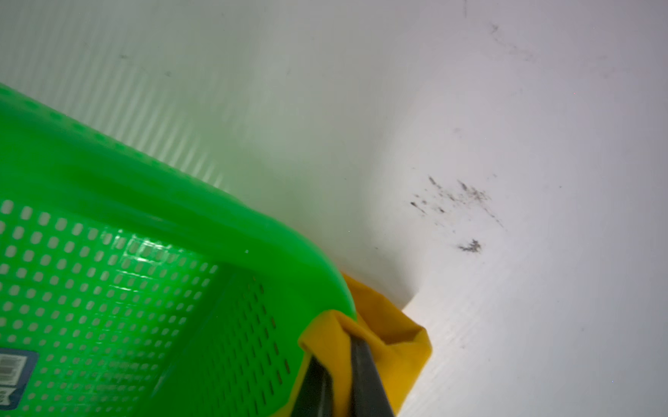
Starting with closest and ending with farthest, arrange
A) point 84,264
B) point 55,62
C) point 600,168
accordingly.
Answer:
point 600,168 < point 84,264 < point 55,62

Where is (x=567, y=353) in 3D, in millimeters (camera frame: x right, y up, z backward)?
(138, -80, -151)

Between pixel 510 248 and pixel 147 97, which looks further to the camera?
pixel 147 97

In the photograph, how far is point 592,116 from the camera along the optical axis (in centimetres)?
13.3

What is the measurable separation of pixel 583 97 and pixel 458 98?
0.202 ft

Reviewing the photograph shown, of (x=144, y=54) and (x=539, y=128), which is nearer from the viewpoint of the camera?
(x=539, y=128)

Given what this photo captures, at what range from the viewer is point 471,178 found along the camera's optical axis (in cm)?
14.6

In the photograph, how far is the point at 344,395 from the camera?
67 mm

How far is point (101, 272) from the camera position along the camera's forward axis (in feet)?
0.527

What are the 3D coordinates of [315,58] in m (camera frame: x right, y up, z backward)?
(-0.011, 0.083, -0.151)

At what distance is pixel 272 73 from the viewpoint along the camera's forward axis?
0.513 ft

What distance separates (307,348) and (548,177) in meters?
0.151

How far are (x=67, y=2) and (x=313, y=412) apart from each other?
27.1 centimetres

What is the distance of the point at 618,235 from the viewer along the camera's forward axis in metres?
0.138

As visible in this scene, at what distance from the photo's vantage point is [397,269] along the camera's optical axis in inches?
6.28

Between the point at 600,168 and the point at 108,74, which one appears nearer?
the point at 600,168

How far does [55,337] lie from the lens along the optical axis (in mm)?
164

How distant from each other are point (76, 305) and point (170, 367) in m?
0.074

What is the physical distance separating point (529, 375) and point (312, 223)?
159 millimetres

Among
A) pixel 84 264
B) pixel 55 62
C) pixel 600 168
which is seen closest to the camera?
pixel 600 168

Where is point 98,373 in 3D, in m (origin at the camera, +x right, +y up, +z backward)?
(-0.167, -0.109, -0.182)

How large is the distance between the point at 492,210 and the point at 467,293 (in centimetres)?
4.9

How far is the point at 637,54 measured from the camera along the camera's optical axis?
0.127 metres
